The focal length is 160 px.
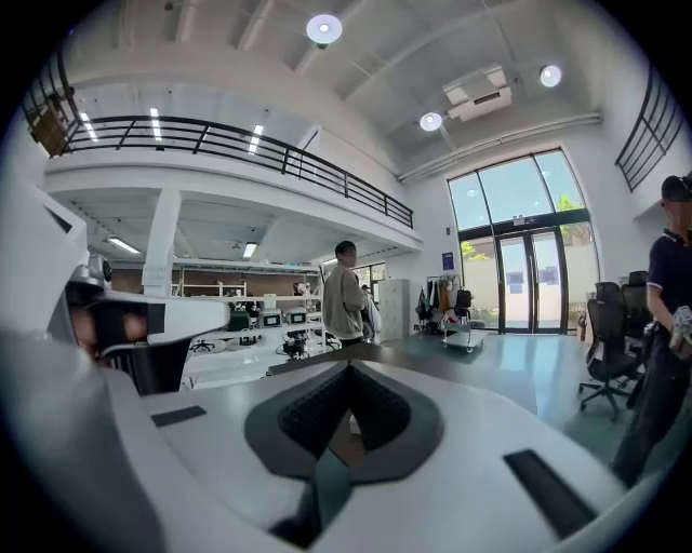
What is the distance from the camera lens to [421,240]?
471.7 cm

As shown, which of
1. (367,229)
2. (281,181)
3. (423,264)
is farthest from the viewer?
(423,264)

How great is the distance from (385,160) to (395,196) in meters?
1.204

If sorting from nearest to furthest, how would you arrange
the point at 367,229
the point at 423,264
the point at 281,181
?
the point at 281,181 < the point at 367,229 < the point at 423,264

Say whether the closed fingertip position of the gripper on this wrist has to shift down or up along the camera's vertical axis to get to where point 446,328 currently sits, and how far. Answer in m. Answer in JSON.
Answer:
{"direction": "down", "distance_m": 1.000}

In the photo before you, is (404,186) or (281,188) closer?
(281,188)

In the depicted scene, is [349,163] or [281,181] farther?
[349,163]

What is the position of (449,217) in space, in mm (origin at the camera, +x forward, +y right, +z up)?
(4209, 2916, 1743)

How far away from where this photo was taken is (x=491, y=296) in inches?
139.21

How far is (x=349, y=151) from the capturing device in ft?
12.310

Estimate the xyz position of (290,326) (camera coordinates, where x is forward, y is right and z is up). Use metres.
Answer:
(2.239, -0.860, -0.723)

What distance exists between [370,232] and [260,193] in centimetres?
219.1

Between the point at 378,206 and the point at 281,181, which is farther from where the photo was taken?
the point at 378,206

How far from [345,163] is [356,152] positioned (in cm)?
75.3

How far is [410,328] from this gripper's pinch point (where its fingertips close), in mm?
5519

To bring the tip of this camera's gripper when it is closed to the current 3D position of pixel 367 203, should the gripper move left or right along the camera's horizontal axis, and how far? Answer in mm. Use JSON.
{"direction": "right", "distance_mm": 436}

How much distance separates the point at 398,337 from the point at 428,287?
1823 millimetres

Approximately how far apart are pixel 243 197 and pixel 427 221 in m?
4.847

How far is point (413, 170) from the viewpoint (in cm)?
448.6

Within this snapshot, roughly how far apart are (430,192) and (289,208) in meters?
4.535

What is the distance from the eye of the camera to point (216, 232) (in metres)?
3.205

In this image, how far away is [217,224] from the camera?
2851mm

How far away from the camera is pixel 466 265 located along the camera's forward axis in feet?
13.310

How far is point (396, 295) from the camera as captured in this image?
4.976 meters

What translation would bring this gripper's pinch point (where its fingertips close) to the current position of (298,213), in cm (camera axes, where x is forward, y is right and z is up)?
(230.3, -78.8, 105.4)

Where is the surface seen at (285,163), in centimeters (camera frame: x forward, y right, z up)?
(233.8, -107.6, 192.1)

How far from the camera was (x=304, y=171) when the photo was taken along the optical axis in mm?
2690
